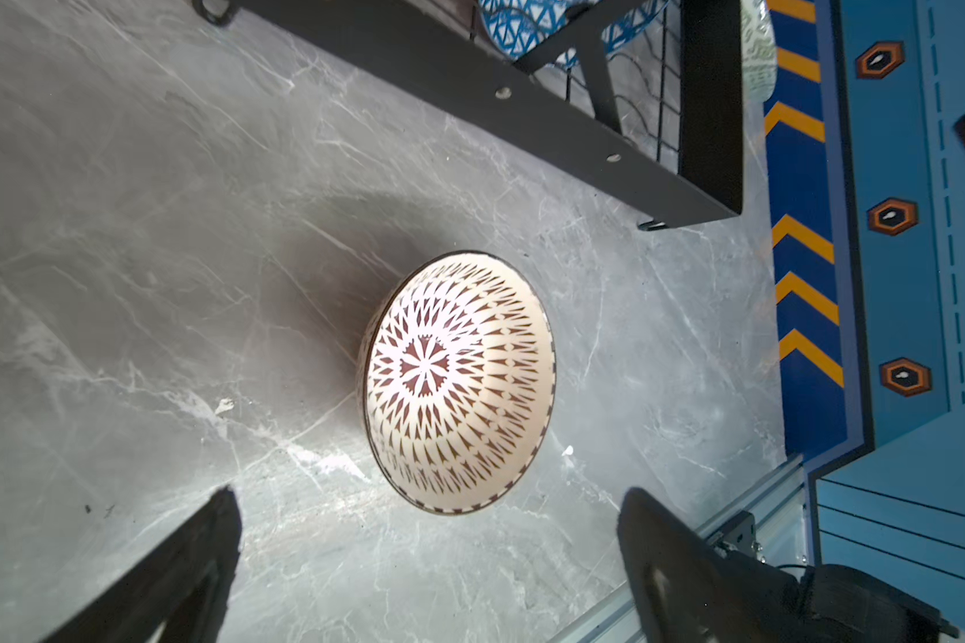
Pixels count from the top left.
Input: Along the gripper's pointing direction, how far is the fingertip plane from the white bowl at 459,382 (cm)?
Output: The fingertips would come level with the white bowl at 459,382 after a forward move of 12.2cm.
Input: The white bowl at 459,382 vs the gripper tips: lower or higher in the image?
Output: In the image, the white bowl at 459,382 appears higher than the gripper tips.
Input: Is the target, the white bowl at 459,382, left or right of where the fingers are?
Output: To reach the white bowl at 459,382, the hand has to go right.
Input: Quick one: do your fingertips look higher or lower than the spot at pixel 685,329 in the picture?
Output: In the picture, the fingertips appear lower than the spot at pixel 685,329.
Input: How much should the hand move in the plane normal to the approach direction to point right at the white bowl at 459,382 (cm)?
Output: The in-plane displacement from the gripper axis to the white bowl at 459,382 amounts to 1.8cm right and 6.1cm down.
